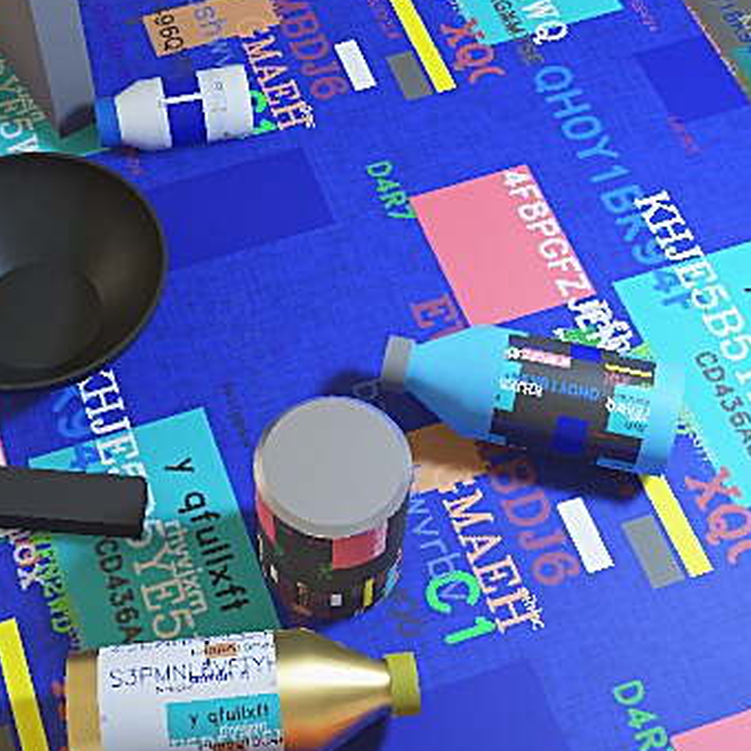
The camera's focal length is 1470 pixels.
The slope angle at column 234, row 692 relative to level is 11 deg.
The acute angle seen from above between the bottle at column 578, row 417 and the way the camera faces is 81 deg.
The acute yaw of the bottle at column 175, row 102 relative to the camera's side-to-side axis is 13 deg.
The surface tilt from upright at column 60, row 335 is 90 deg.
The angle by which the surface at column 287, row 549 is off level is 90 deg.
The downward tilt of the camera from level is 59 deg.
